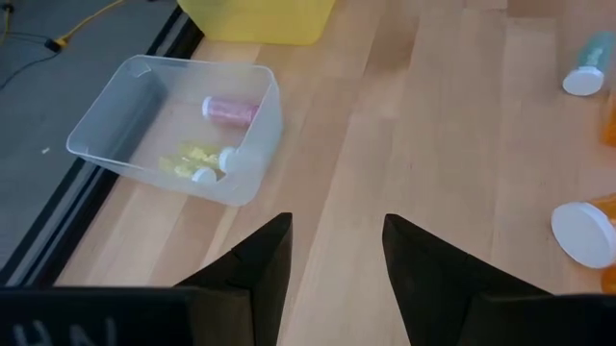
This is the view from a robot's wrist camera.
Question: If the white cap at column 582, row 229 were picked up and set down at the pink vial, which way would it have moved across the image: left or right?
Answer: left

Question: Which way does the pink vial need to move relative to the camera to reach the white cap at column 582, row 229, farther or closer?
Answer: closer

Question: Tell me whether the pink vial needs to go down or up in the image to reach the white cap at column 582, row 229.
Answer: down

